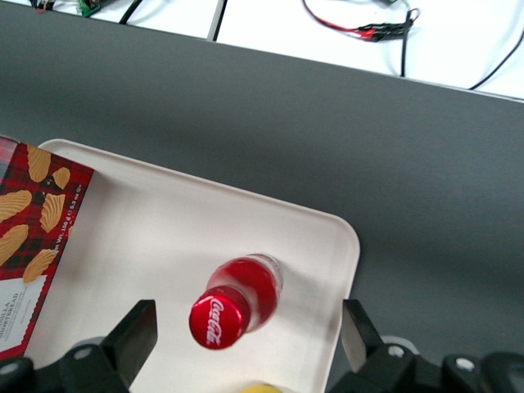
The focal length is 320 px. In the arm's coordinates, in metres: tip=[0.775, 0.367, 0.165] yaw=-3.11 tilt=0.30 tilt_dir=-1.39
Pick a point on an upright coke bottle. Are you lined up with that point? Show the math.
Upright coke bottle: pixel (237, 301)
Spot straight below the gripper: (252, 296)
Offset right in the image ≈ -0.006 m
Offset up in the image ≈ -0.001 m
Image right, in the arm's axes = (cos(yaw), sin(yaw)) = (cos(-3.11), sin(-3.11)) = (-1.000, -0.032)
Image up, in the arm's axes = (-sin(yaw), cos(yaw)) = (0.032, -1.000)
Move = offset right · image right + offset up · image up = -0.006 · (-1.000, -0.032) + (-0.001) · (0.032, -1.000) = (0.006, 0.001) m
New position = tip + move = (0.775, 0.367) + (0.006, 0.001) = (0.781, 0.368) m
Distance to move = √(0.006² + 0.001²) = 0.006 m
Lined up (within 0.02 m)? 0.006 < 0.02, so yes
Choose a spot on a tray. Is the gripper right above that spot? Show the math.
Tray: pixel (327, 237)
Spot straight below the gripper: (252, 296)
Offset right in the image ≈ 0.066 m
Offset up in the image ≈ 0.038 m
Image right, in the arm's axes = (cos(yaw), sin(yaw)) = (cos(-3.11), sin(-3.11)) = (-1.000, -0.032)
Image up, in the arm's axes = (-sin(yaw), cos(yaw)) = (0.032, -1.000)
Move = offset right · image right + offset up · image up = 0.066 · (-1.000, -0.032) + 0.038 · (0.032, -1.000) = (-0.065, -0.040) m
New position = tip + move = (0.775, 0.367) + (-0.065, -0.040) = (0.710, 0.327) m
Distance to move = √((-0.065)² + (-0.040)²) = 0.076 m
Lined up (within 0.02 m)? 0.076 ≥ 0.02, so no
